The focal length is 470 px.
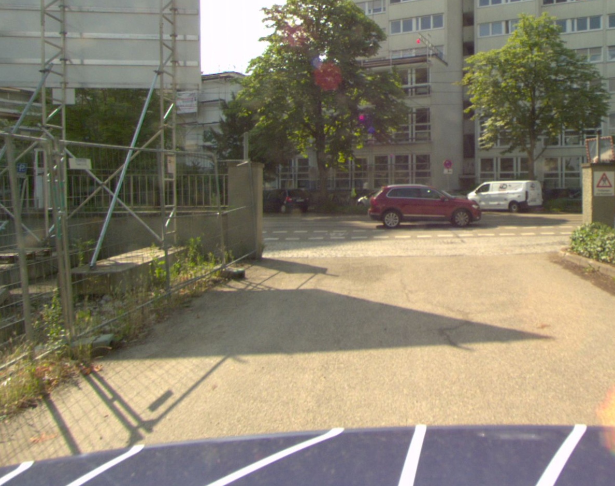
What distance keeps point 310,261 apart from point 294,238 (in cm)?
606

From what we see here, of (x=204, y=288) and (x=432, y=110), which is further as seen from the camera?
(x=432, y=110)

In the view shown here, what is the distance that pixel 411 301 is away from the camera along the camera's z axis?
700 cm

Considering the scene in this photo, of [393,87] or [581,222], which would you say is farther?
[393,87]

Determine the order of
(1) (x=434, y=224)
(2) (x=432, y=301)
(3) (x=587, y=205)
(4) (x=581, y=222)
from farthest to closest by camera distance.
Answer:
(3) (x=587, y=205) > (4) (x=581, y=222) > (1) (x=434, y=224) > (2) (x=432, y=301)

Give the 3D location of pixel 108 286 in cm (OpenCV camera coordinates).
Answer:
(-247, 53, 716)

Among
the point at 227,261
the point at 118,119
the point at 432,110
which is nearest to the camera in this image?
the point at 227,261

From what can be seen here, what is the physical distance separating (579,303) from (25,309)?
7562 mm

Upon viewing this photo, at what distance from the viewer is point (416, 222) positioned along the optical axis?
1697cm

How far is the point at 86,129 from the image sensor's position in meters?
32.3

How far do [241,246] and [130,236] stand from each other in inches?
85.0

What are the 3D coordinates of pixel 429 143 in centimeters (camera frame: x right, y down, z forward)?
(916, -730, 3363)

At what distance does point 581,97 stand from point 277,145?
19440mm

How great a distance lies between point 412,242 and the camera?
49.3ft

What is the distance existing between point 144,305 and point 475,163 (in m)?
38.9

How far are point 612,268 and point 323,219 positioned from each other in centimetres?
1806

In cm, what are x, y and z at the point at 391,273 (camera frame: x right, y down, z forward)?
(163, 58, 879)

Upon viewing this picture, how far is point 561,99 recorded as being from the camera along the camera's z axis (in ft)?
79.6

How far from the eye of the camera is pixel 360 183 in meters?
39.8

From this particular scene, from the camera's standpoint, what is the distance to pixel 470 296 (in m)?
7.03

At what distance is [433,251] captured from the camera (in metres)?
12.3

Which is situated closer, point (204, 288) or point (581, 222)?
point (204, 288)

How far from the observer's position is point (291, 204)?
1126 inches
